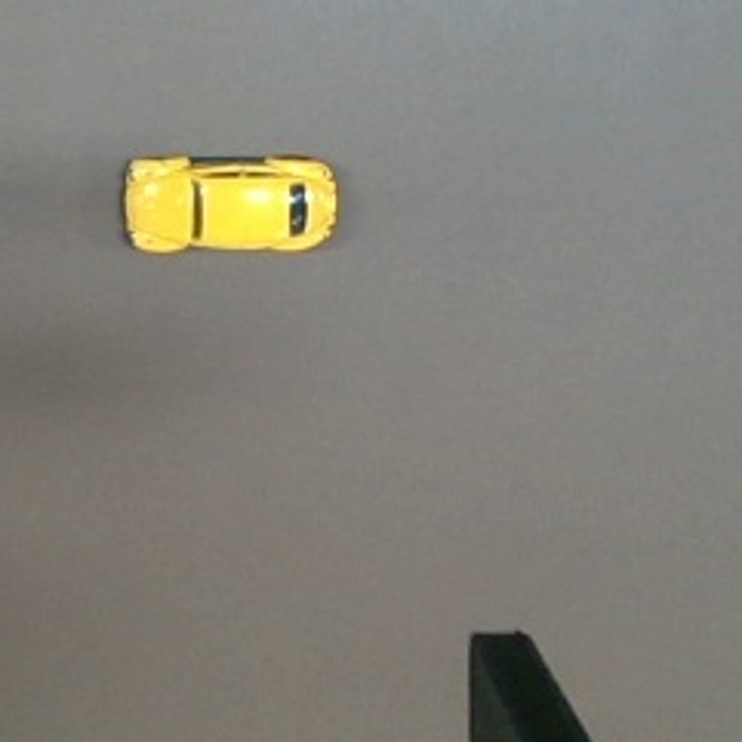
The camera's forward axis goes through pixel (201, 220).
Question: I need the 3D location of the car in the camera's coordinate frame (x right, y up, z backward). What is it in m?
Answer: 0.012, 0.008, -0.587

